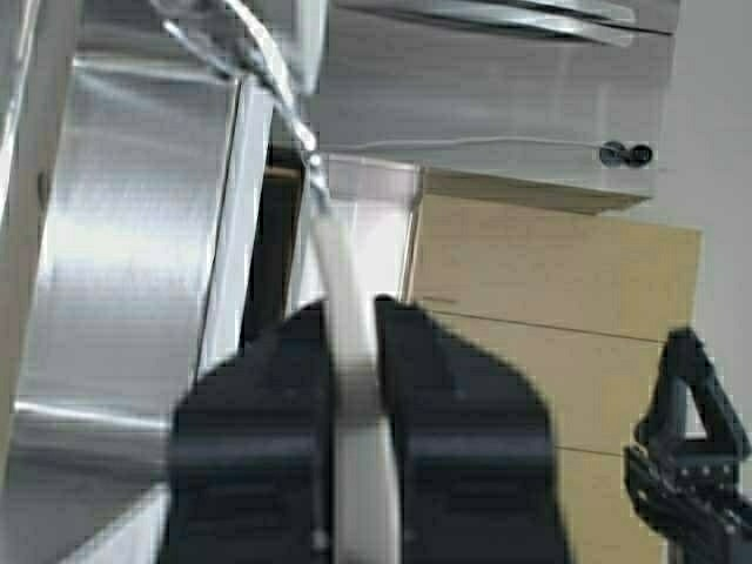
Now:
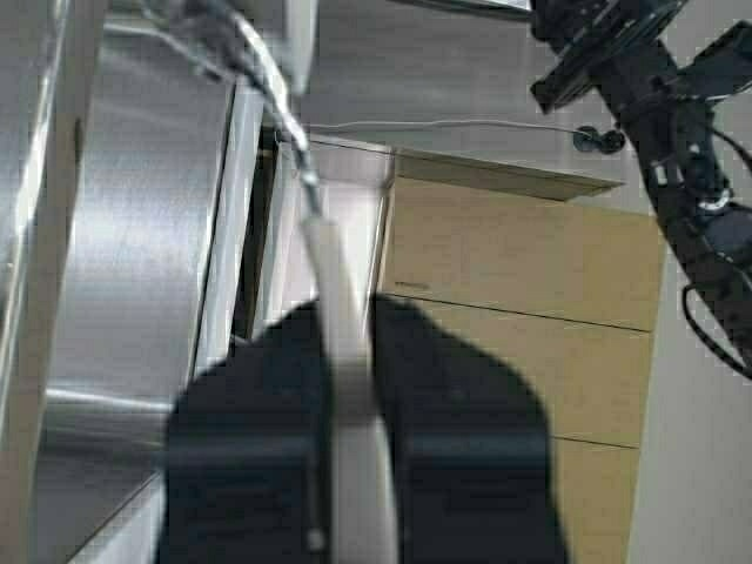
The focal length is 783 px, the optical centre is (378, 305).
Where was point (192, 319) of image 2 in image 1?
[192, 338]
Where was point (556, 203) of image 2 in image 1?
[586, 217]
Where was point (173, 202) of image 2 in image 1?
[175, 225]
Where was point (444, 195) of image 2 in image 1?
[473, 211]
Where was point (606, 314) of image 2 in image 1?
[640, 329]
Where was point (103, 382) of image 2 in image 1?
[109, 399]
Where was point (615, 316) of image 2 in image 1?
[649, 331]
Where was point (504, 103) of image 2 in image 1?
[530, 119]
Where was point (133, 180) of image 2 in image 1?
[137, 204]
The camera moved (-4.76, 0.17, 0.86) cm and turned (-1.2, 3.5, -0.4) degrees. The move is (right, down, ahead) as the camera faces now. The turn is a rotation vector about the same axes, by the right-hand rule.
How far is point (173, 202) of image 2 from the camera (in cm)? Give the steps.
Same point in image 1: (175, 225)
Lens distortion: small
With the camera's turn undone = (175, 225) rotated by (1.2, -3.5, 0.4) degrees = (123, 205)
Disparity in x = 123 − 173 = -50 px
Pixels from centre = 123 − 378 = -255 px
Depth = (focal length × move right − pixels from centre × move ahead) ÷ disparity = (783 × (-4.76) − (-255) × 0.86) ÷ (-50) = (-3727.08 − (-219.3)) ÷ (-50) = -3507.78 ÷ (-50) = 70.2 cm
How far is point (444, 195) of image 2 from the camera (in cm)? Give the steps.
Same point in image 1: (473, 211)
Lens distortion: small
With the camera's turn undone = (473, 211) rotated by (1.2, -3.5, 0.4) degrees = (426, 195)
Disparity in x = 426 − 444 = -18 px
Pixels from centre = 426 − 378 = 48 px
Depth = (focal length × move right − pixels from centre × move ahead) ÷ disparity = (783 × (-4.76) − 48 × 0.86) ÷ (-18) = (-3727.08 − 41.28) ÷ (-18) = -3768.36 ÷ (-18) = 209.4 cm
